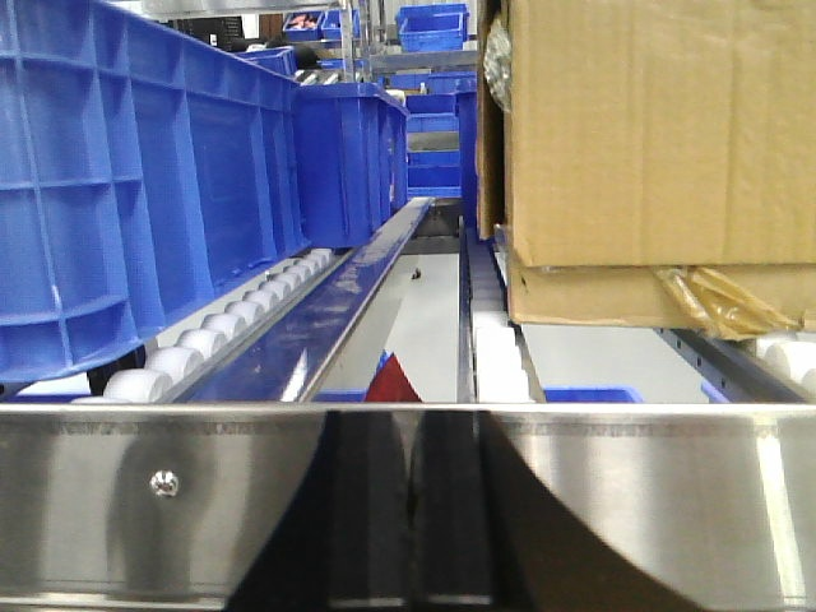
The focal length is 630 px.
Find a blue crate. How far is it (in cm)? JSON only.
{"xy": [349, 124], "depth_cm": 66.3}
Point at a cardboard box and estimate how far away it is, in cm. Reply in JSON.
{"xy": [661, 126], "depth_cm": 31.8}
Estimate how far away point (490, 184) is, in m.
0.388
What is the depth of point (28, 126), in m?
0.252
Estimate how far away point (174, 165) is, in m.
0.365
